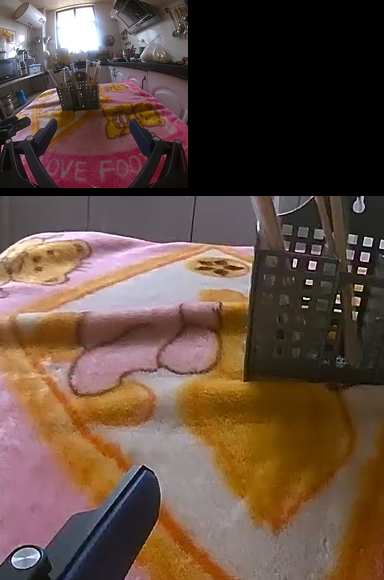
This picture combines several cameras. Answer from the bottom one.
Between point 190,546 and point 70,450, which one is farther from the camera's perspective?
point 70,450

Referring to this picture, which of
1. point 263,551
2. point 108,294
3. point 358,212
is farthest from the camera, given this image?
point 108,294

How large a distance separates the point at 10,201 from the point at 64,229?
261mm

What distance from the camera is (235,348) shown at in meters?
0.383

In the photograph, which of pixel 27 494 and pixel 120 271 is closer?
pixel 27 494

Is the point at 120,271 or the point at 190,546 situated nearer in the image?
the point at 190,546

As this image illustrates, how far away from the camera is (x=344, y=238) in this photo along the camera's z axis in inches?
12.49

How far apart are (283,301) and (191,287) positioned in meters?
0.221

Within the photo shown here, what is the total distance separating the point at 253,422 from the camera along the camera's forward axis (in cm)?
28.9

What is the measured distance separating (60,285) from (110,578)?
464 millimetres

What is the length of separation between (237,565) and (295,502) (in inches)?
2.18

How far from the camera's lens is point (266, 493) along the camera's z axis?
0.773 ft

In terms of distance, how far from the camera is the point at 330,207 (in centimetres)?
31.7

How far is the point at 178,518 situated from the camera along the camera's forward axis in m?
0.222

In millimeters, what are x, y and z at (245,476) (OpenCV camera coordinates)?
(30, 52, 247)

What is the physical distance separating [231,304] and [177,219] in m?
1.207

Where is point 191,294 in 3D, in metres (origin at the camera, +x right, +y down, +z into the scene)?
(-0.003, -0.107, 0.486)

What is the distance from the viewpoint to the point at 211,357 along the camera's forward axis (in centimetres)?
36.7

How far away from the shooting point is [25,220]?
1447 millimetres

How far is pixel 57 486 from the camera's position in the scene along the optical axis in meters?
0.237

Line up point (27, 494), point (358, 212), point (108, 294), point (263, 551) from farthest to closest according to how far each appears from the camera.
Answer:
1. point (108, 294)
2. point (358, 212)
3. point (27, 494)
4. point (263, 551)

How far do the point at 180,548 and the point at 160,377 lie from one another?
0.515 feet

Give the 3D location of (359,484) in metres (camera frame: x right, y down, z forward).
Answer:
(0.099, 0.060, 0.238)
